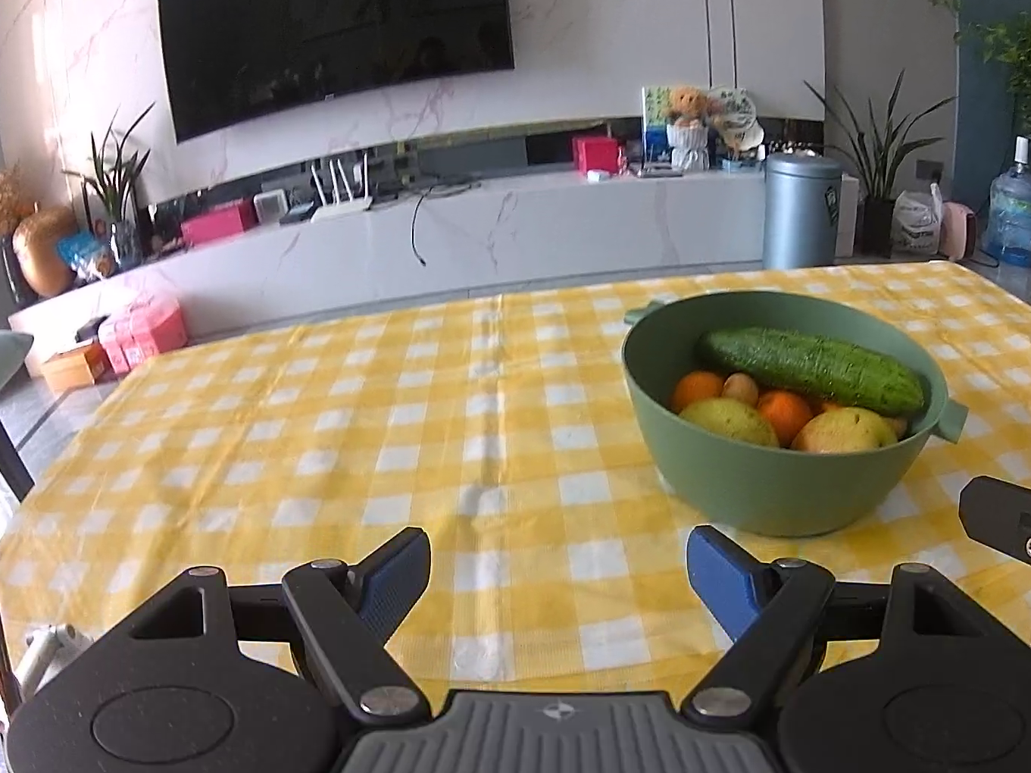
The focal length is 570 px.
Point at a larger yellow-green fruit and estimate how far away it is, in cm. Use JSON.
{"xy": [729, 417], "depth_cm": 29.1}
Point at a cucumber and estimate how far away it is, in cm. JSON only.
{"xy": [818, 366], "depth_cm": 31.4}
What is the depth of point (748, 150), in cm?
180.6
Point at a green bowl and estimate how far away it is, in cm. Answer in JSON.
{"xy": [746, 486], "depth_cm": 25.9}
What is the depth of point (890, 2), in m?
1.583
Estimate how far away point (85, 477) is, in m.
0.384
